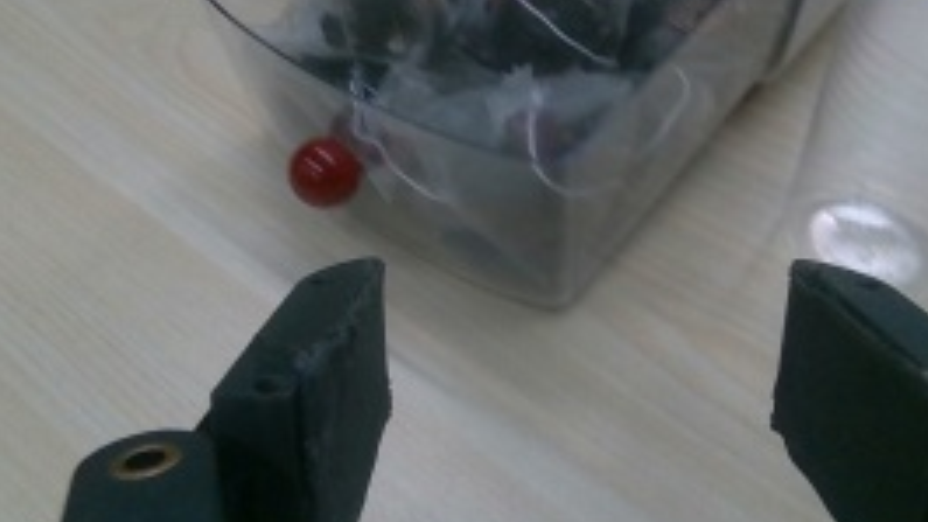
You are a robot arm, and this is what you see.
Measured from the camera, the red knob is 18.1 centimeters away.
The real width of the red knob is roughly 1.6 centimeters.
